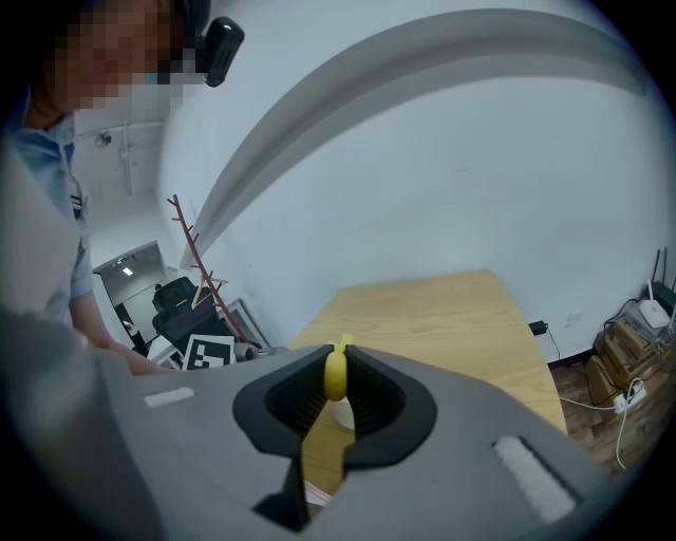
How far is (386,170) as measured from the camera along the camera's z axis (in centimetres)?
45.4

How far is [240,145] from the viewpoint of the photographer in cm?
47.7

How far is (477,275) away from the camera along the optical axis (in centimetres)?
41.3

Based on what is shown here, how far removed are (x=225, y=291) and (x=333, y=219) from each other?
5.318ft

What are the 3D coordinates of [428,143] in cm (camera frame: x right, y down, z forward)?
(26.4, -37.1, 36.1)

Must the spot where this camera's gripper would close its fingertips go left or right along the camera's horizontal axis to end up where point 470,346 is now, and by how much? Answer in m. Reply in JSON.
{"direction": "right", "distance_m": 0.251}

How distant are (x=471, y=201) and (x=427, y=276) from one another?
0.953ft

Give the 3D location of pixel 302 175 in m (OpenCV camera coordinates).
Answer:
(-0.148, -0.380, 0.590)

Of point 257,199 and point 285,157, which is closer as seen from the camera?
point 285,157

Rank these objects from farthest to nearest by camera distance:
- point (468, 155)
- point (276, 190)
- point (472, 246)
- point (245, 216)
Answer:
1. point (245, 216)
2. point (276, 190)
3. point (472, 246)
4. point (468, 155)

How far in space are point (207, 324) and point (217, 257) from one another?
0.628m

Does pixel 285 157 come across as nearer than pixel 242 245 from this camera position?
Yes

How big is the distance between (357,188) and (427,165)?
0.784 ft

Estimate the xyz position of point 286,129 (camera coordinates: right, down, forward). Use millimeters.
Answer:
(-212, -568, 510)

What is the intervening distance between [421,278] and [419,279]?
11mm

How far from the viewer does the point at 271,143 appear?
565 millimetres

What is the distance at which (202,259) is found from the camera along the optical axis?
1.580 metres

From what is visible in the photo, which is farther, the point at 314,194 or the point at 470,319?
the point at 314,194

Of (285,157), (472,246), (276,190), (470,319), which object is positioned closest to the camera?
(470,319)

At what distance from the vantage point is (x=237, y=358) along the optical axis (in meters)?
0.175

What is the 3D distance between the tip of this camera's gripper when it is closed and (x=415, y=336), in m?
0.289

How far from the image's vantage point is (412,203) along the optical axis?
46.3cm

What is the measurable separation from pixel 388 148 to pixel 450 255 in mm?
401

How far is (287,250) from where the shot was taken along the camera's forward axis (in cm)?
80.8

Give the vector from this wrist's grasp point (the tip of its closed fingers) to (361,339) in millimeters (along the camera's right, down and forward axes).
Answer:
(64, 122, 267)

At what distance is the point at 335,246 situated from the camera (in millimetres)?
665

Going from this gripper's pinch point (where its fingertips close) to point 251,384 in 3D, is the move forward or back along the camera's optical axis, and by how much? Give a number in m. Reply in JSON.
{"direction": "back", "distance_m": 0.056}
